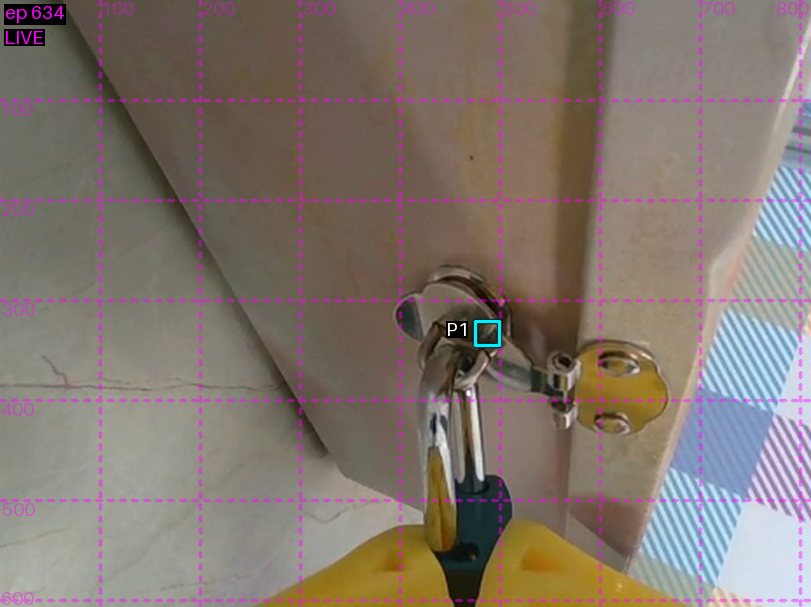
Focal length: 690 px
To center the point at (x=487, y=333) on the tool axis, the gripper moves 0.3 centimetres right and 3.1 centimetres up.
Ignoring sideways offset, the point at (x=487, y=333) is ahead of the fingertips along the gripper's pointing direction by 0.9 centimetres.
